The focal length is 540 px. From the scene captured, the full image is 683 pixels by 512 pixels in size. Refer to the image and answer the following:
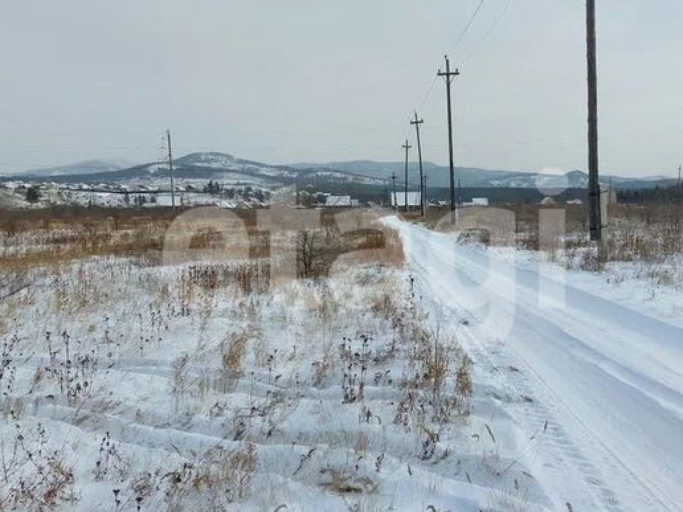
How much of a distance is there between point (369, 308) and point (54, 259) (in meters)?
11.5

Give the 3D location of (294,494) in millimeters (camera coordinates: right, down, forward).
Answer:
(-267, 1364, 3119)

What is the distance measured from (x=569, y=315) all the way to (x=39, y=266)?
12580mm

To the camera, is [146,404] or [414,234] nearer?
[146,404]

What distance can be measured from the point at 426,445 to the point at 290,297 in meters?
5.89

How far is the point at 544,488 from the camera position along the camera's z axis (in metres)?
2.99

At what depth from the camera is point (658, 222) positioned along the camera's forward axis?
71.5ft

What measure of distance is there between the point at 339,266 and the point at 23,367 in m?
8.15

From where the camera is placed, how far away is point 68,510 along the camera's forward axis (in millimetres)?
3019

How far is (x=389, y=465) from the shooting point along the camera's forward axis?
11.2ft

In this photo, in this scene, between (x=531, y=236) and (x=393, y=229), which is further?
(x=393, y=229)

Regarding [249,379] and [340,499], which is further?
[249,379]

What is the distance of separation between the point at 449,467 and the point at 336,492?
0.74m

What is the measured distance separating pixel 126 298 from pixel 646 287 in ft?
28.9

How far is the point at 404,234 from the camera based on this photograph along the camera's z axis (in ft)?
88.4

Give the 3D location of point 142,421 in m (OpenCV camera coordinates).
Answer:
(-1.58, 1.32, 4.40)

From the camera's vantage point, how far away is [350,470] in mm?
3366

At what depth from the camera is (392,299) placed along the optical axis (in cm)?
866

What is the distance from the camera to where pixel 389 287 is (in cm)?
988

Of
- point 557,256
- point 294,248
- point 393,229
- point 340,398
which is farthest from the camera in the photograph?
point 393,229

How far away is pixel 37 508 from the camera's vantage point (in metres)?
2.99

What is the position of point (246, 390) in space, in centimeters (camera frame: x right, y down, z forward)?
(-85, 122, 495)

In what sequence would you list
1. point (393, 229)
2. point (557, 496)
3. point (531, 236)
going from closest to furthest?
point (557, 496)
point (531, 236)
point (393, 229)
